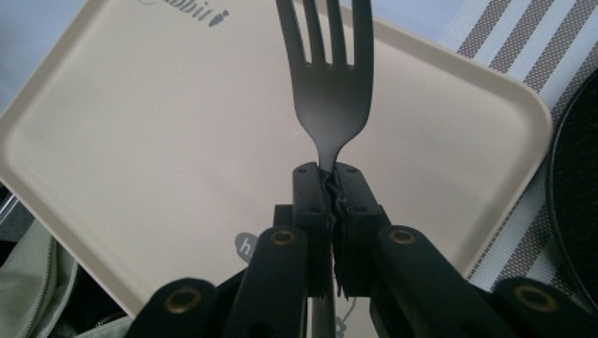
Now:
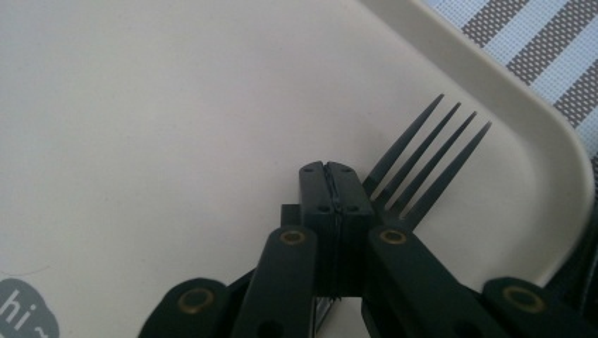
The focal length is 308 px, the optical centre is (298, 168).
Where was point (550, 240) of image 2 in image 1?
[536, 151]
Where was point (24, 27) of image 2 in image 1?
[213, 104]
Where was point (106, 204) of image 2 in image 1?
[279, 186]
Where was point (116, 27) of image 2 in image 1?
[261, 92]
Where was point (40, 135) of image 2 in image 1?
[235, 158]
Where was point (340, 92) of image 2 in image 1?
[395, 98]
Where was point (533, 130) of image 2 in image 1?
[513, 94]
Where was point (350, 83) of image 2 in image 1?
[400, 92]
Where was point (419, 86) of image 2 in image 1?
[441, 85]
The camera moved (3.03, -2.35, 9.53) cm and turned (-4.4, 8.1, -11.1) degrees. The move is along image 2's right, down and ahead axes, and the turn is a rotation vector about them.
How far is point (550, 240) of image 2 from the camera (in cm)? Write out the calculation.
In image 1: (536, 151)
Lens distortion: small
With the camera's turn undone = (536, 151) rotated by (4.4, -8.1, 11.1) degrees = (475, 168)
Disparity in x = 475 − 550 = -75 px
Pixels from centre = 475 − 298 = 177 px
Depth = (focal length × move right − pixels from centre × move ahead) ÷ disparity = (308 × 3.03 − 177 × 9.53) ÷ (-75) = (933.24 − 1686.81) ÷ (-75) = -753.57 ÷ (-75) = 10.0 cm
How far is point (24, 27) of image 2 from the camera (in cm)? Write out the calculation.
In image 1: (213, 104)
Lens distortion: small
With the camera's turn undone = (213, 104) rotated by (4.4, -8.1, 11.1) degrees = (179, 54)
Disparity in x = 179 − 24 = 155 px
Pixels from centre = 179 − 298 = -119 px
Depth = (focal length × move right − pixels from centre × move ahead) ÷ disparity = (308 × 3.03 − (-119) × 9.53) ÷ 155 = (933.24 − (-1134.07)) ÷ 155 = 2067.31 ÷ 155 = 13.3 cm
